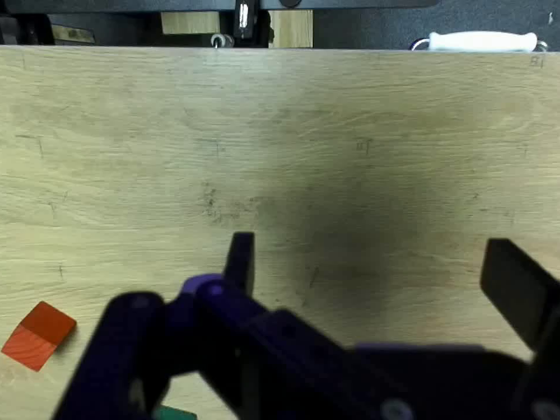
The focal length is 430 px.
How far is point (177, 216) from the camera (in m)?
0.39
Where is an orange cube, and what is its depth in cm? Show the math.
Location: (38, 335)
Endpoints: (20, 322), (56, 349)
Apparent size = √((56 − 20)² + (349 − 322)²) = 45 px
Real size ≈ 4.1 cm
Distance = focal length × real size / apparent size = 430 × 4.1 / 45 = 39.2 cm
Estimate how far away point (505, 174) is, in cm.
36.3
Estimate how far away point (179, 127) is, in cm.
35.7
